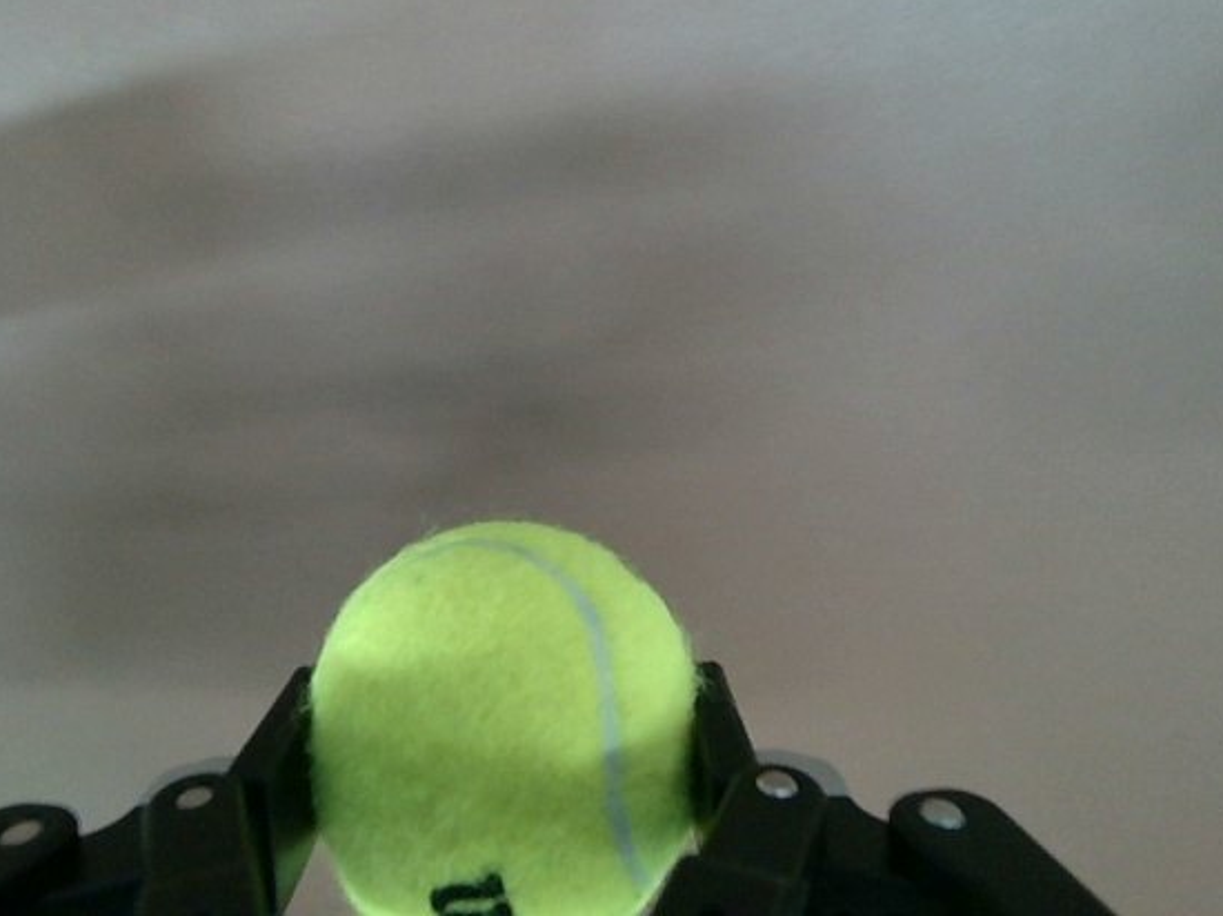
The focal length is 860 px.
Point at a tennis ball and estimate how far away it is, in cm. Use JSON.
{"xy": [503, 692], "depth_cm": 12.6}
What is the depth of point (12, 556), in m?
0.476
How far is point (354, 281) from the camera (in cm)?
36.8
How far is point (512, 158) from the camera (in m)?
0.334
